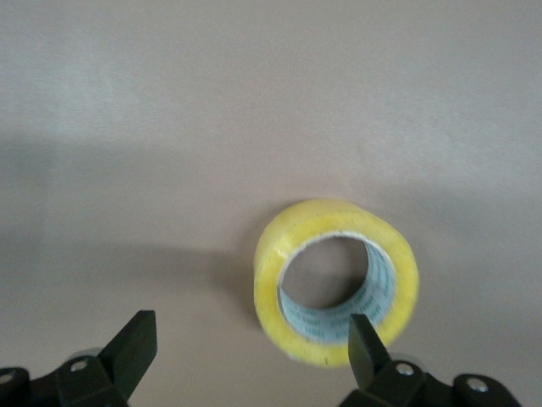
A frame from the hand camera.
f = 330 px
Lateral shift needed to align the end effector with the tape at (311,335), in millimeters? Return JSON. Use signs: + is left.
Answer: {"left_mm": -36}
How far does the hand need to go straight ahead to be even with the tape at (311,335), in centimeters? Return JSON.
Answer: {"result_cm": 5.8}
